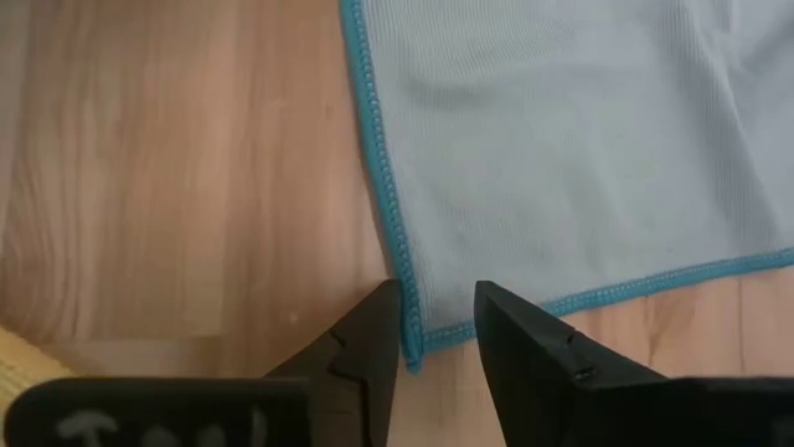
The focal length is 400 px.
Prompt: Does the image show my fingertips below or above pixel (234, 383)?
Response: Above.

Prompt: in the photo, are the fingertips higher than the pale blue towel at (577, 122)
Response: No.

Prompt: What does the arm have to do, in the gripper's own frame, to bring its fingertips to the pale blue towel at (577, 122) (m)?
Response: 0.050 meters right, 0.041 meters up and 0.044 meters forward.

